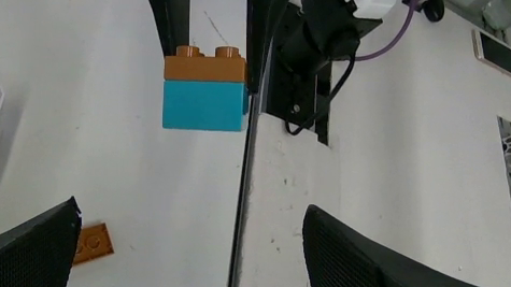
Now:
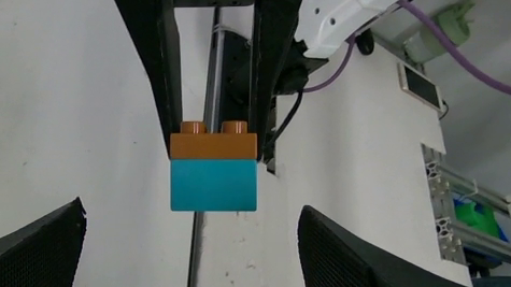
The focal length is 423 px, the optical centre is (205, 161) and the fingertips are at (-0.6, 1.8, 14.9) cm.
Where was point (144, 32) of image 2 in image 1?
out of view
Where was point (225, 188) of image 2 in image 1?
[214, 109]
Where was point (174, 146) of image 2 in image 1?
[168, 68]
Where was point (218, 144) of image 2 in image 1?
[209, 67]
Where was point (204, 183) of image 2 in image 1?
[195, 104]
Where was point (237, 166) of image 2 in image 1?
[226, 88]
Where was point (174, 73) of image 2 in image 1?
[180, 6]
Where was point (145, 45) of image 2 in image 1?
out of view
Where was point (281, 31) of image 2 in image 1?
out of view
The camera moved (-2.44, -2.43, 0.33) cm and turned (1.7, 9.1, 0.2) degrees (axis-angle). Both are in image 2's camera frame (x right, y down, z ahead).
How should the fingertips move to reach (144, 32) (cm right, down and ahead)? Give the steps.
Same point in image 1: out of view, so can't triangulate
Depth ≈ 15.7 cm
Right of the camera = (x − centre x) × depth ÷ focal length = (144 − 205) × 15.7 ÷ 423 = -2.3 cm
Down from the camera = (y − centre y) × depth ÷ focal length = (32 − 161) × 15.7 ÷ 423 = -4.8 cm
From the fingertips = (right, down, depth) − fingertips = (-2.3, -4.8, 15.7) − (-0.6, 1.8, 14.9) = (-1.7, -6.6, 0.8) cm
Is that point where the fingertips would close? no
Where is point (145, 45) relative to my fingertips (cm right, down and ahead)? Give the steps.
Same point in image 1: out of view, so can't triangulate
Depth ≈ 16.0 cm
Right of the camera = (x − centre x) × depth ÷ focal length = (145 − 205) × 16.0 ÷ 423 = -2.3 cm
Down from the camera = (y − centre y) × depth ÷ focal length = (45 − 161) × 16.0 ÷ 423 = -4.4 cm
From the fingertips = (right, down, depth) − fingertips = (-2.3, -4.4, 16.0) − (-0.6, 1.8, 14.9) = (-1.7, -6.2, 1.1) cm
Is that point where the fingertips would close? no
